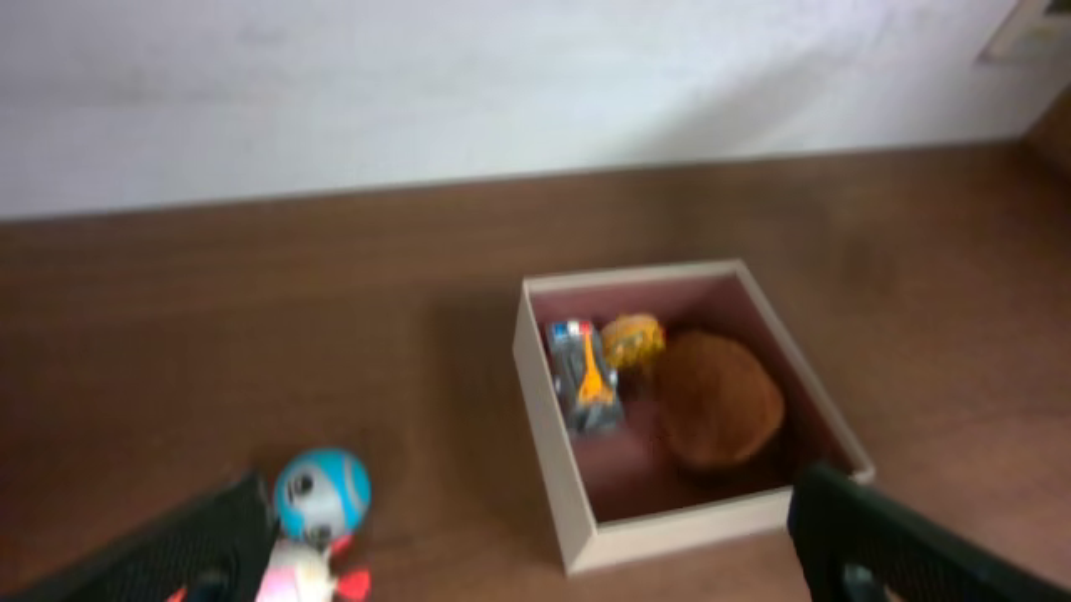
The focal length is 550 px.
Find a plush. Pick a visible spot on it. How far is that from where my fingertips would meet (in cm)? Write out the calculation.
Where the fingertips would meet: pixel (532, 494), depth ≈ 9.5 cm
Plush: pixel (715, 387), depth ≈ 39.4 cm
Forward = object depth - fingertip depth = 39.4 - 9.5 = 29.9 cm
Right of the fingertips ≈ 13.0 cm
Down from the fingertips ≈ 2.8 cm
Straight-line distance = sqrt(forward^2 + right^2 + down^2) = sqrt(29.9^2 + 13.0^2 + 2.8^2) = 32.7 cm
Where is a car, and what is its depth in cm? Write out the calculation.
Position in the image: (586, 377)
Edge pixels: (574, 320), (595, 432)
Size in pixels = sqrt((595 - 574)^2 + (432 - 320)^2) = 114 px
Real size ≈ 8.4 cm
Distance from the camera = focal length * real size / size in pixels = 550 * 8.4 / 114 = 40.5 cm
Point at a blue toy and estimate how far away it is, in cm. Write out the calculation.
Position in the image: (322, 485)
Edge pixels: (322, 448), (322, 545)
Size in pixels = 545 - 448 = 97 px
Real size ≈ 5.9 cm
Distance from the camera = focal length * real size / size in pixels = 550 * 5.9 / 97 = 33.5 cm
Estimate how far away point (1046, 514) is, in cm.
43.7
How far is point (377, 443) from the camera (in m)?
0.415
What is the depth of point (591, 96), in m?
0.599
